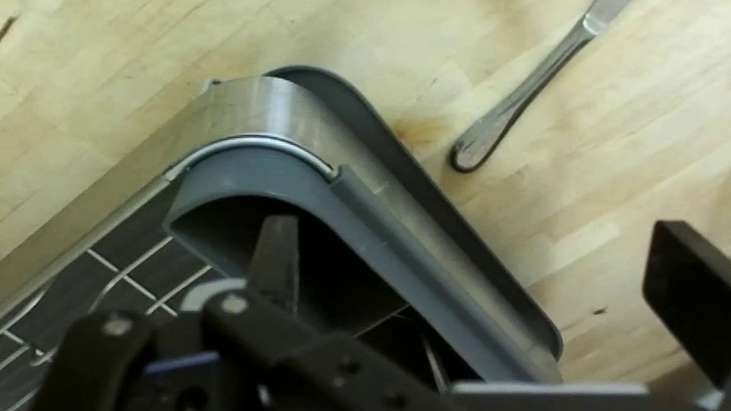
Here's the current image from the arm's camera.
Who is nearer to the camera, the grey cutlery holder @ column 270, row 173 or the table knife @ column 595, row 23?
The grey cutlery holder
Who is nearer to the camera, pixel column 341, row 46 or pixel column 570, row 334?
Pixel column 341, row 46
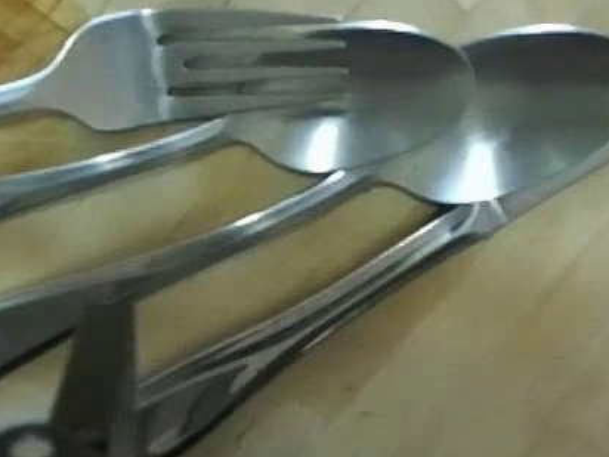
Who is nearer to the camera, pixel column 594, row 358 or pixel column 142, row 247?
Pixel column 142, row 247
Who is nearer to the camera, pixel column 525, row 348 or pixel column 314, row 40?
Pixel column 314, row 40
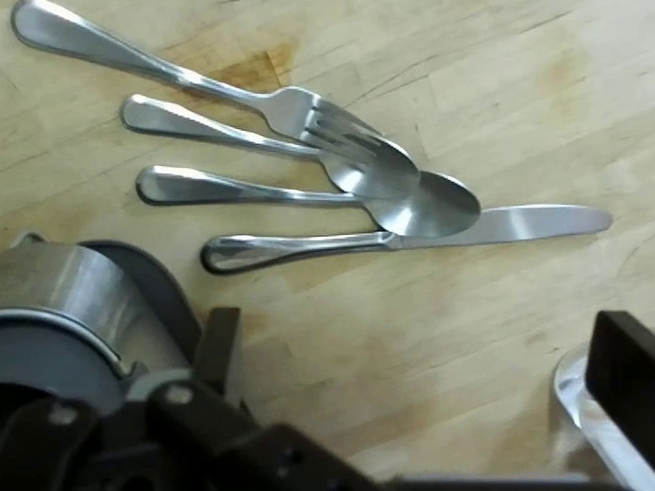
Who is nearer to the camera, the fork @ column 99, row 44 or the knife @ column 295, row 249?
The fork
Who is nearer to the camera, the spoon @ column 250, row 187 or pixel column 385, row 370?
The spoon @ column 250, row 187
